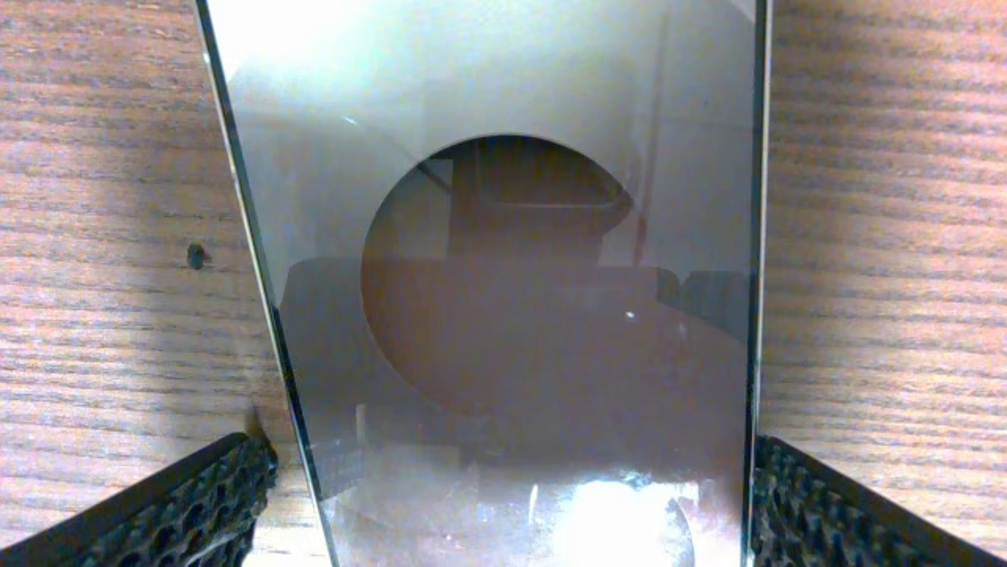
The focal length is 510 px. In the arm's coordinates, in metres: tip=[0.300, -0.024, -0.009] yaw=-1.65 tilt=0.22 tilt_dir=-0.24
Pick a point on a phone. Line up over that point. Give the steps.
Phone: at (497, 151)
Going straight down, the gripper lands at: (502, 465)
Gap right in the picture ≈ -0.001 m
Gap up in the picture ≈ 0.056 m
Picture right, in the arm's axes = (cos(yaw), sin(yaw)) = (cos(-1.65), sin(-1.65)) = (-0.079, -0.997)
Picture up, in the arm's axes = (-sin(yaw), cos(yaw)) = (0.997, -0.079)
Move = gap right · picture right + gap up · picture up = -0.001 · (-0.079, -0.997) + 0.056 · (0.997, -0.079) = (0.056, -0.003) m
Goal = tip + move = (0.300, -0.024) + (0.056, -0.003) = (0.356, -0.027) m
Length of the move = √(0.056² + (-0.003)²) = 0.056 m
Lined up before moving (within 0.02 m)? 0.056 ≥ 0.02, so no
